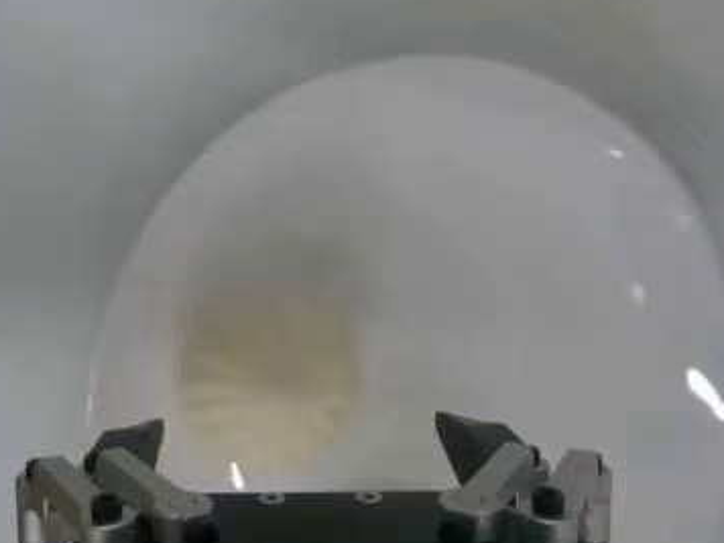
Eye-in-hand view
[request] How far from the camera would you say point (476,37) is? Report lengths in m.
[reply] 0.332 m
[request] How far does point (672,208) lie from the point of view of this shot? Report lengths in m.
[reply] 0.341 m
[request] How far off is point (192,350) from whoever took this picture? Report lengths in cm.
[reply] 28.8 cm
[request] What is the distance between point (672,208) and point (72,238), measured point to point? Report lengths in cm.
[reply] 28.0 cm
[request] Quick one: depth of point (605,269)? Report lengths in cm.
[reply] 34.9 cm
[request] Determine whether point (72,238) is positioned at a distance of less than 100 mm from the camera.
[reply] Nope
